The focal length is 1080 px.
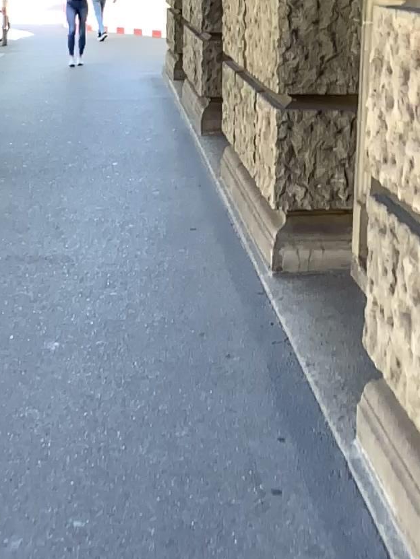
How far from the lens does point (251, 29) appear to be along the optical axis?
15.7 ft

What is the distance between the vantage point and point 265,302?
4.44 m

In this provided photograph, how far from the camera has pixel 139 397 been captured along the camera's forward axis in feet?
11.7

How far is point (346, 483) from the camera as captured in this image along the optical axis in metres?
2.98

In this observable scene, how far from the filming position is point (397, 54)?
273 centimetres

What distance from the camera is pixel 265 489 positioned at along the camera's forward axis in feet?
9.72
